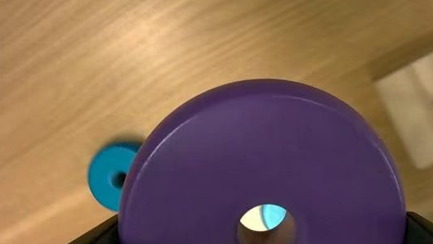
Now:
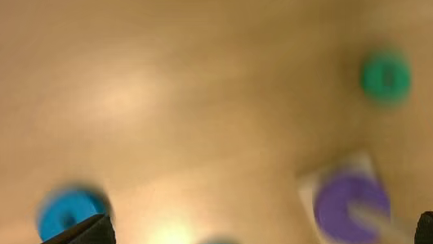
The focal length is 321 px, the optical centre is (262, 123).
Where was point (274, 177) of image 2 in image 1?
[343, 87]
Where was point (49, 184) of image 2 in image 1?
[85, 144]
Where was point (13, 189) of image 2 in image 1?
[51, 155]
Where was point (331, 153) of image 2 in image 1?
[414, 43]
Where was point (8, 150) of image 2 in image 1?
[30, 114]
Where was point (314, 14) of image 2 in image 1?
out of view
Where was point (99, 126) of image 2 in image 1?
[119, 66]
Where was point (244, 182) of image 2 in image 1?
hidden
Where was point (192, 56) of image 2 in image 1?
out of view
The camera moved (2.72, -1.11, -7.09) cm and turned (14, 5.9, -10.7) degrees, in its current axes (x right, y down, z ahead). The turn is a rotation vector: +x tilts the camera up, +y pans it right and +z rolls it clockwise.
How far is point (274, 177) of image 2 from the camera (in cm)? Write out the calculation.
In image 1: (343, 87)
Lens distortion: small
Corrected for the turn = (343, 87) rotated by (-14, -5.9, 10.7) degrees = (307, 178)
Shift in x = 307 - 274 = 33 px
Pixels from centre = 307 - 262 = 45 px
Depth = (focal length * move right - pixels from centre * move ahead) / shift = (321 * 2.72 - 45 * (-7.09)) / 33 = (873.12 - (-319.05)) / 33 = 1192.17 / 33 = 36.1 cm
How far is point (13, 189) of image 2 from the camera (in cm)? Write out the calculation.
In image 1: (51, 155)
Lens distortion: small
Corrected for the turn = (51, 155) rotated by (-14, -5.9, 10.7) degrees = (-21, 194)
Shift in x = -21 - 13 = -34 px
Pixels from centre = -21 - 262 = -283 px
Depth = (focal length * move right - pixels from centre * move ahead) / shift = (321 * 2.72 - (-283) * (-7.09)) / (-34) = (873.12 - 2006.47) / (-34) = -1133.35 / (-34) = 33.3 cm
